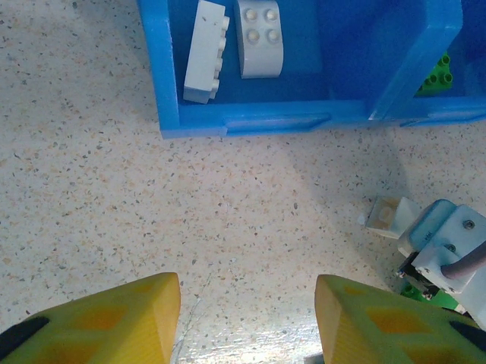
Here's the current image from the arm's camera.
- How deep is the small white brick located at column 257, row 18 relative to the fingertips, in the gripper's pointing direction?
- ~191mm
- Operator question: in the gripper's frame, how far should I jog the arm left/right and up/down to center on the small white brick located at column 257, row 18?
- right 6mm / up 82mm
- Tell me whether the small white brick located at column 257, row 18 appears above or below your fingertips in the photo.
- above
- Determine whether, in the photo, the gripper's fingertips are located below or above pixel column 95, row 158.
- below
